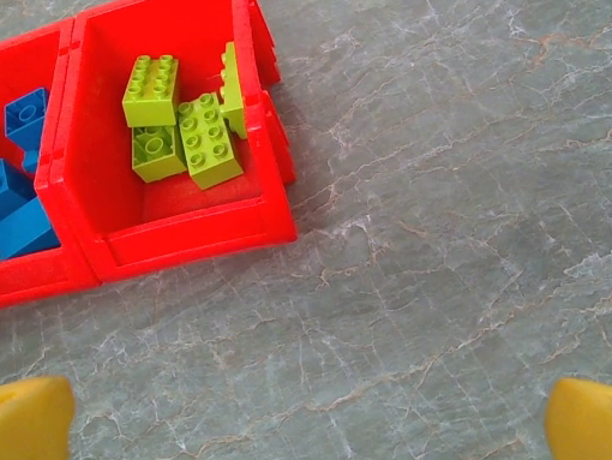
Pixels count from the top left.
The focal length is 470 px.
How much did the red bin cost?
I can't tell its price from the photo.
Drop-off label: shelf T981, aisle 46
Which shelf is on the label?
The label says shelf T981.
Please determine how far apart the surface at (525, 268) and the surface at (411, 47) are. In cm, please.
They're about 18 centimetres apart.
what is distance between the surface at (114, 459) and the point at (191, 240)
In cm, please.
Estimated: 13 centimetres.
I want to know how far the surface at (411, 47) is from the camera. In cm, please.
33 centimetres, roughly.
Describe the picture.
Red bins holding green and blue toy bricks sit on a grey, veined stone-like surface, with two yellow gripper fingertips at the bottom edge.
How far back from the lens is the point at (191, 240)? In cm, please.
Approximately 26 centimetres.
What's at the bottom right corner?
A yellow gripper finger
